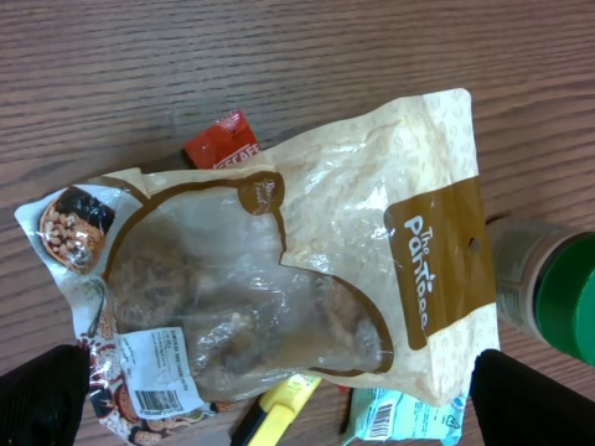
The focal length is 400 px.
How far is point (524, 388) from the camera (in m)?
0.075
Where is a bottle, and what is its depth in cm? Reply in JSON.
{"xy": [589, 284], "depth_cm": 18.4}
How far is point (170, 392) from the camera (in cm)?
19.3
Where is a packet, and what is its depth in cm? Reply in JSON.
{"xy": [275, 268], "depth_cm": 18.6}
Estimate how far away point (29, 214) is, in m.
0.182
